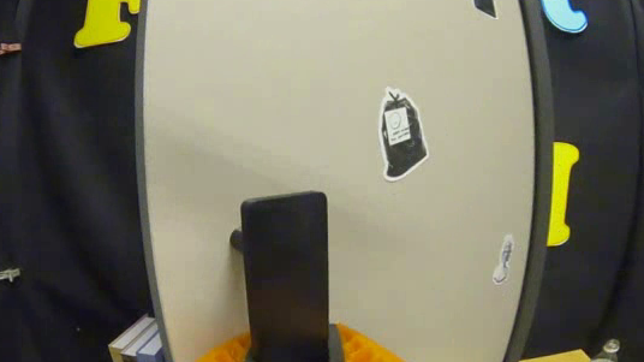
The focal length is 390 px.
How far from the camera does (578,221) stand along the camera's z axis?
3.048 ft

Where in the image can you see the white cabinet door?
(315, 73)

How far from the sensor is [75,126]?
2.743 feet

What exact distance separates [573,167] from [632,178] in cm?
24.9

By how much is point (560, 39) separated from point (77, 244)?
1.418 metres

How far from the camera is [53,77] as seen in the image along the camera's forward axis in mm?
821

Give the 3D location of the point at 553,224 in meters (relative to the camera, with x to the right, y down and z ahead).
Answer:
(0.626, 0.141, 0.932)

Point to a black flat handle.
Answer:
(284, 266)

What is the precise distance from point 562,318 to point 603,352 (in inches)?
21.50

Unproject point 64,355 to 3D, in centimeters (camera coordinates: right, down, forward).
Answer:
(-73.8, 60.1, 86.1)

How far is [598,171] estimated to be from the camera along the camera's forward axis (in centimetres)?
90.5

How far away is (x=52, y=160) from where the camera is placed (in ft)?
2.723

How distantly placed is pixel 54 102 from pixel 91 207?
325 mm

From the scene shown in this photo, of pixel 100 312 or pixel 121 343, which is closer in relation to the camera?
pixel 121 343

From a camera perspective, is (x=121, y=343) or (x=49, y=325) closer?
(x=121, y=343)

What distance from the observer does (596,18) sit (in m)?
0.841

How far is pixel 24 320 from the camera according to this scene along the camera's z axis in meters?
0.784

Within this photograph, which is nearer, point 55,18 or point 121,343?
point 121,343

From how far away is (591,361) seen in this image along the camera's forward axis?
0.517 meters
